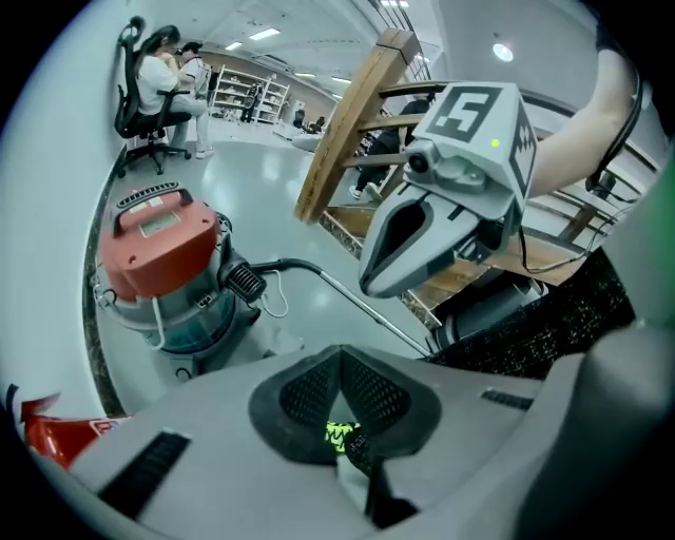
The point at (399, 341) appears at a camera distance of 30.8 in.
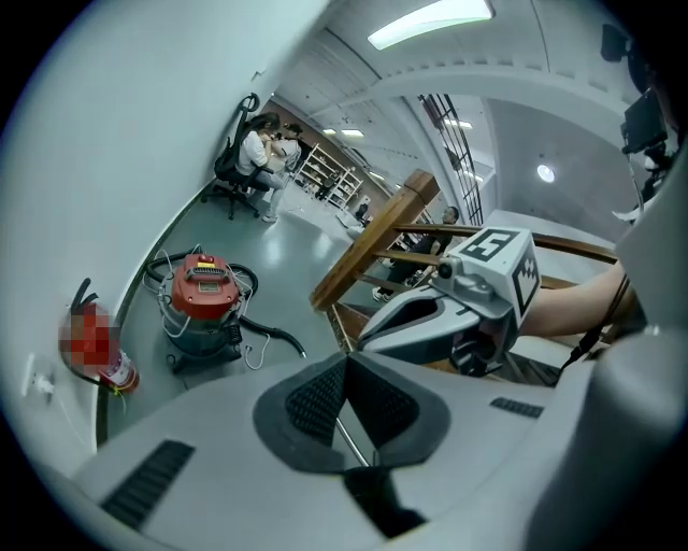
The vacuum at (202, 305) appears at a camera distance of 14.7 in.
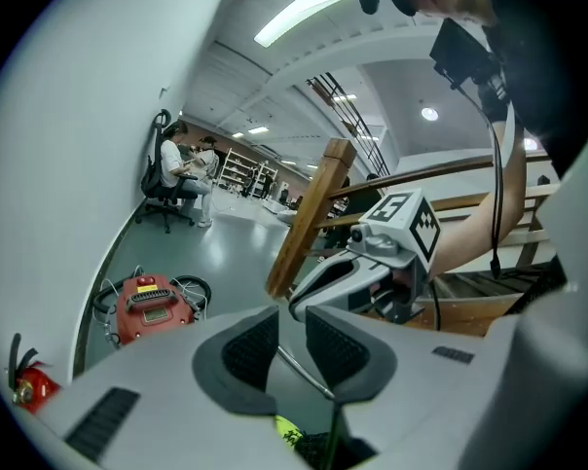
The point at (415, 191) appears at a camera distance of 5.4 in.
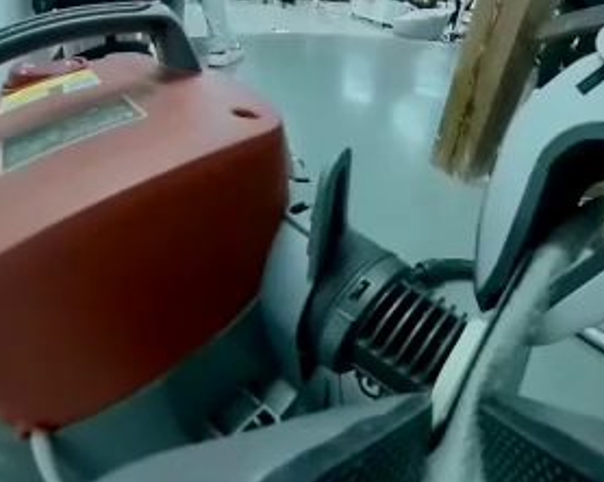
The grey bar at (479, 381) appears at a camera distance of 3.7 in.
